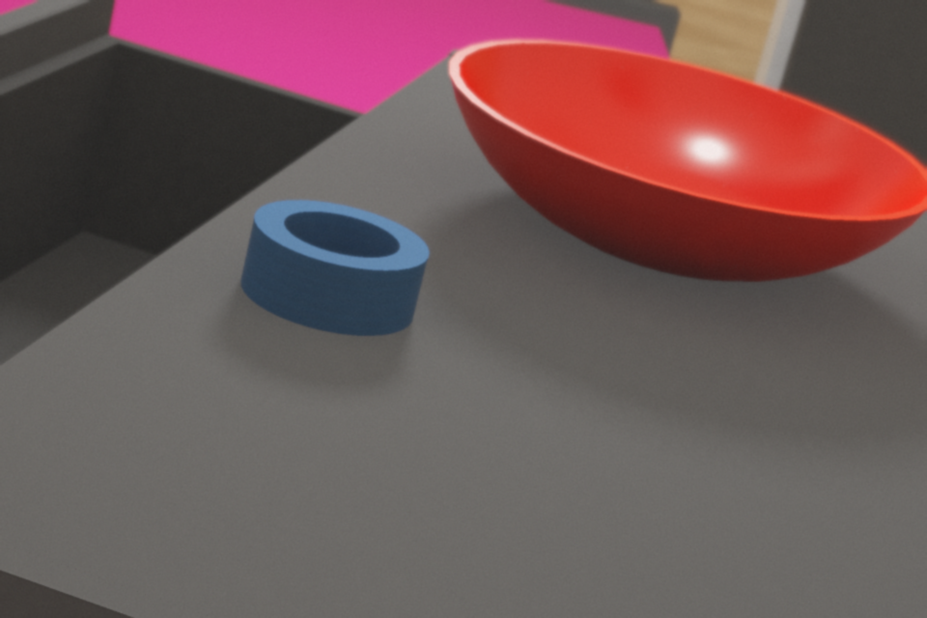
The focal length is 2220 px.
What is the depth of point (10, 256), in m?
0.858
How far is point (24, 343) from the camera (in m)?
0.809
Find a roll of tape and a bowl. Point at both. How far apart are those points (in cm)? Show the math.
Roll of tape: at (330, 277), depth ≈ 57.6 cm
Bowl: at (685, 151), depth ≈ 77.4 cm
Gap in the image plane ≈ 12.1 cm
Depth gap = 77.4 - 57.6 = 19.8 cm
Straight-line distance = sqrt(gap in the image plane^2 + depth gap^2) = sqrt(12.1^2 + 19.8^2) = 23.2 cm
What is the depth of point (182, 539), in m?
0.459
